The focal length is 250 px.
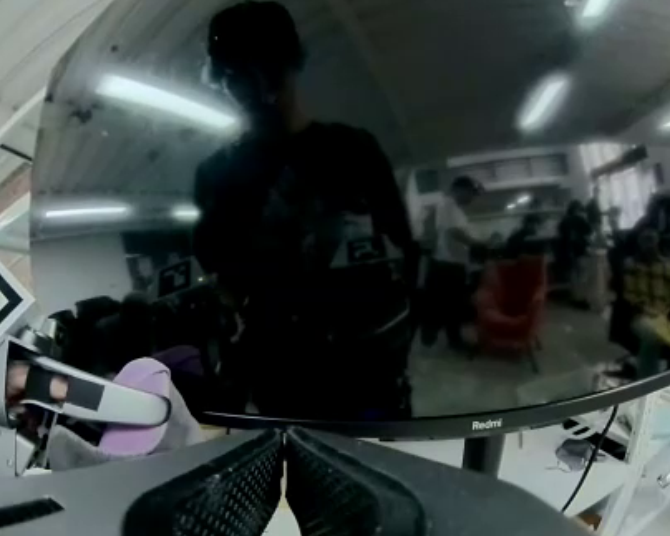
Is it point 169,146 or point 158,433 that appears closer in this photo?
point 158,433

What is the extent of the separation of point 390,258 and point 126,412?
0.671 ft

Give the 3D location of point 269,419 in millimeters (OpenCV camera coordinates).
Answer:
(-47, 116, 166)

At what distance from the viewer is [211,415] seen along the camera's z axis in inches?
6.72

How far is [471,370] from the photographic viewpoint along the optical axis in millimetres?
146

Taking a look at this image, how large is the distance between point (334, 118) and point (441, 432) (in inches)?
8.82

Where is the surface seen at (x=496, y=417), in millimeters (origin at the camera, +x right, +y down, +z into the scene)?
(111, 92, 137)

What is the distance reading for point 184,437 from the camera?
0.14m

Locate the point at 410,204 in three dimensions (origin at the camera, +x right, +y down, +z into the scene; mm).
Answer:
(48, -40, 159)

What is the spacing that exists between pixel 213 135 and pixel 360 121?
0.12 m

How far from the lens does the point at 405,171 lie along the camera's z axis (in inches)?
6.32

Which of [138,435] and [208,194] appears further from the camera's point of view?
[208,194]

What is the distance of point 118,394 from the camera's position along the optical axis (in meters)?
0.11

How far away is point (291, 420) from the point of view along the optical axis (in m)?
0.16

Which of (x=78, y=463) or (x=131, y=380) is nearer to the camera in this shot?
(x=78, y=463)

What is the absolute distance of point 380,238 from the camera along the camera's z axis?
16.4 centimetres

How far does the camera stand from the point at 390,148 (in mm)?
162

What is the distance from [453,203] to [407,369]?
0.355ft

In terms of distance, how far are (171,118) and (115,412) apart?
0.25m

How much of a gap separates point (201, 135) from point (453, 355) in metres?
0.25

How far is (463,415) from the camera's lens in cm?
14.3
